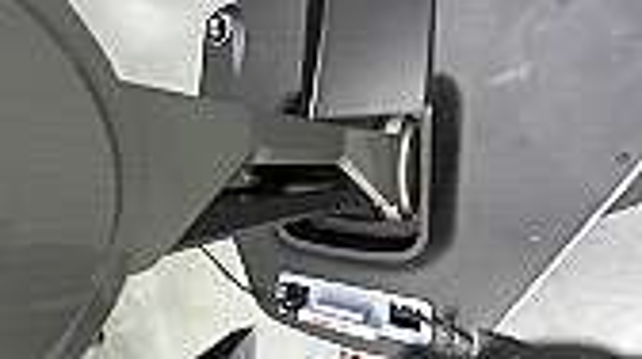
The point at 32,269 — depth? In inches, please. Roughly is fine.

4

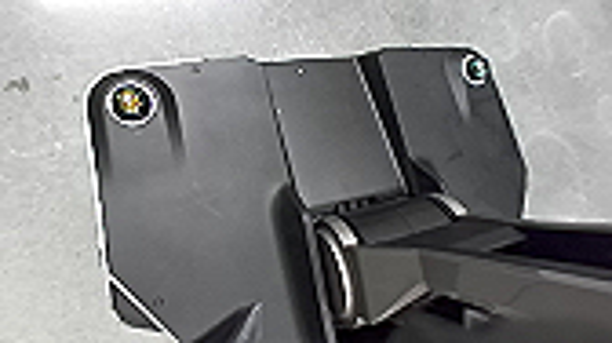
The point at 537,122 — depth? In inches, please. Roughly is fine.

41

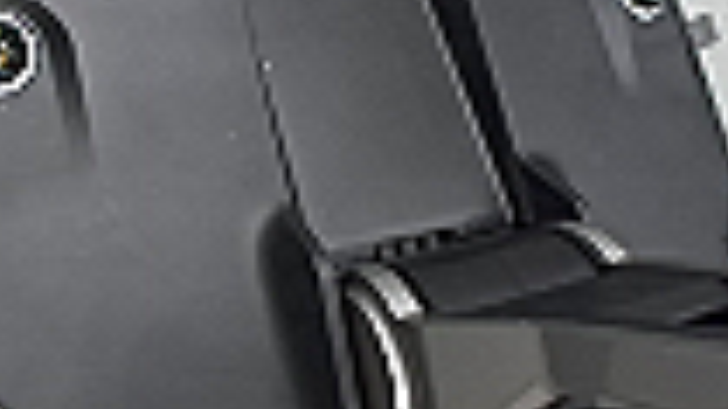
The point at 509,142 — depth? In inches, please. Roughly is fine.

21

